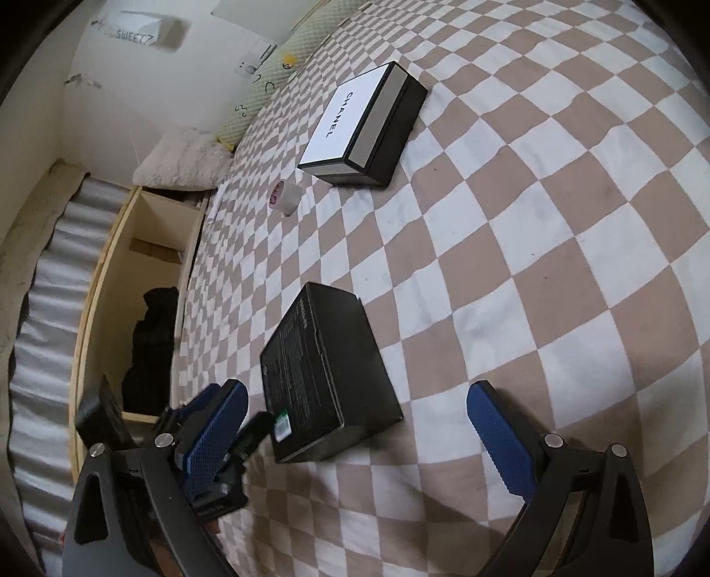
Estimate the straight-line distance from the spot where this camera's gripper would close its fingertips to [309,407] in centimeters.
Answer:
4.2

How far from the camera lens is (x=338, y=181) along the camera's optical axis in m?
0.249

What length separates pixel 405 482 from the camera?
0.443 feet

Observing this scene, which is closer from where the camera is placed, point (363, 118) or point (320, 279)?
point (363, 118)

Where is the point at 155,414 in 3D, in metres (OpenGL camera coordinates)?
(-0.527, -0.284, -0.527)

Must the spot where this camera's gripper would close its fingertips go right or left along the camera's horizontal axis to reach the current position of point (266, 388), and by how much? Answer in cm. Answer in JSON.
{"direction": "left", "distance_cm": 7.3}

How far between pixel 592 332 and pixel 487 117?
15.5 centimetres

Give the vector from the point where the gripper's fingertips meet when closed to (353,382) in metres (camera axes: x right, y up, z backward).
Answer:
(-0.003, -0.006, -0.018)

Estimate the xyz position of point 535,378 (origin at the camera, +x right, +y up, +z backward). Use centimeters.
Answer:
(8.0, -3.3, -10.1)

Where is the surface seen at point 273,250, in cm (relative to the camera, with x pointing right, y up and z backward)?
(-11.6, 7.5, -36.0)

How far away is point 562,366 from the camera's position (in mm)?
92

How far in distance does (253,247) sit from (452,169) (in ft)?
1.113

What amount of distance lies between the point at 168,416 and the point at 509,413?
10.93 inches

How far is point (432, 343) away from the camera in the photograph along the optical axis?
14.9 cm

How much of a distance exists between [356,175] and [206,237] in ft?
2.145

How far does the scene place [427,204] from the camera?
0.175m

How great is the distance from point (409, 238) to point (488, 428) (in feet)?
0.436

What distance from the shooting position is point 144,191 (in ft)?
2.171

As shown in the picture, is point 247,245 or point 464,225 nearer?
point 464,225

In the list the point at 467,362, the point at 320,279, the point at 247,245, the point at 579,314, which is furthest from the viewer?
the point at 247,245

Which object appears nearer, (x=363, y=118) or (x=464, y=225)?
(x=464, y=225)

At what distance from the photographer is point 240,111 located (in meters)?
0.695

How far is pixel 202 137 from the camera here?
0.731 meters

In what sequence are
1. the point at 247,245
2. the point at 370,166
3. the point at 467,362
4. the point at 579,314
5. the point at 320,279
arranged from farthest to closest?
1. the point at 247,245
2. the point at 320,279
3. the point at 370,166
4. the point at 467,362
5. the point at 579,314

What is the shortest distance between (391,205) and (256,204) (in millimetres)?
340

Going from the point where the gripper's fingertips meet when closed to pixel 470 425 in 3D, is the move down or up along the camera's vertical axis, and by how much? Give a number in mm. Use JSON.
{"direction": "down", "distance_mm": 23}

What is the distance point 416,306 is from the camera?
0.539 ft
